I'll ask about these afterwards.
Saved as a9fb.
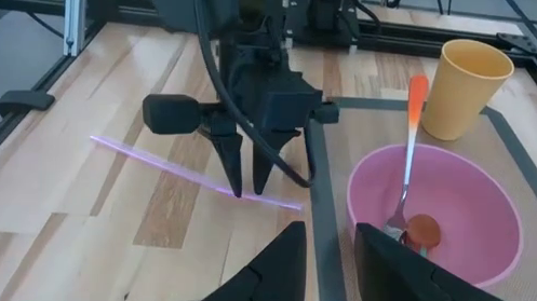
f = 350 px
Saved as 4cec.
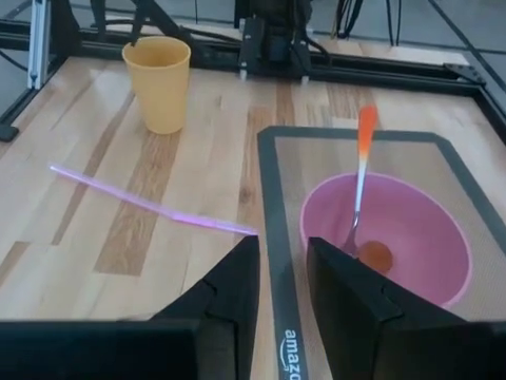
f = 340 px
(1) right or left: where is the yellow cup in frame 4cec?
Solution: left
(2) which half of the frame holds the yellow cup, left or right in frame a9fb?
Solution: right
